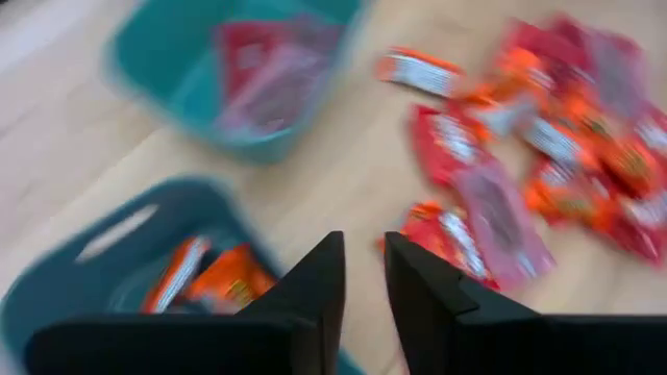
Input: on the wrist cam picture how far up or down is the dark teal bin seen at (163, 52) from where the fingers aim
Output: Up: 6.8 centimetres
Input: How much left-right adjustment before the fingers are lined up with the dark teal bin seen at (163, 52)?
Output: Left: 15.7 centimetres
Input: distance gripper fingertips→the red packet seen at (494, 222)?
Output: 23.2 centimetres
Input: Going 9 centimetres along the direction the fingers point: short of the dark teal bin seen at (163, 52) still? Yes or no?
Output: Yes
